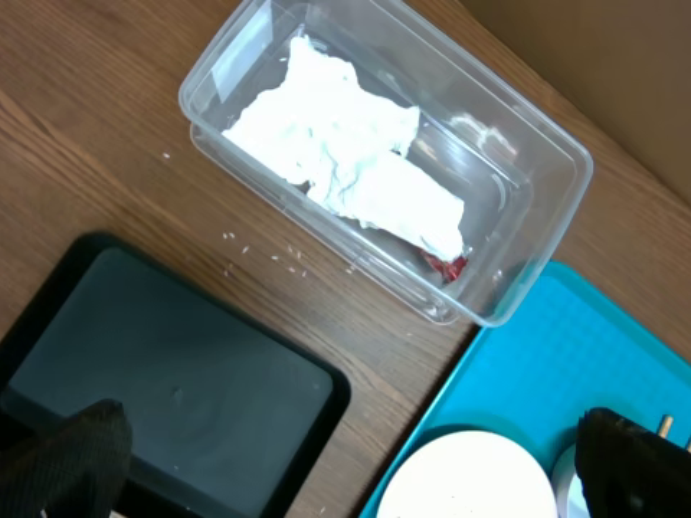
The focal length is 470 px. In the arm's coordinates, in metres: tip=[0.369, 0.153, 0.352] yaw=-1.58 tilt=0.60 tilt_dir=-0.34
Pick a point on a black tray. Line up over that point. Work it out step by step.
Black tray: at (121, 335)
Where the gripper would land: (271, 333)
Error right in the image ≈ -0.132 m
Error up in the image ≈ -0.002 m
Image right, in the arm's axes = (cos(yaw), sin(yaw)) = (cos(-1.58), sin(-1.58)) = (-0.009, -1.000)
Image up, in the arm's axes = (-sin(yaw), cos(yaw)) = (1.000, -0.009)
Move = error right × image right + error up × image up = -0.132 × (-0.009, -1.000) + (-0.002) × (1.000, -0.009) = (-0.001, 0.132) m
New position = tip + move = (0.369, 0.153) + (-0.001, 0.132) = (0.368, 0.285) m
Distance to move = √((-0.001)² + 0.132²) = 0.132 m
Lined up before the move (within 0.02 m)? 0.132 ≥ 0.02, so no
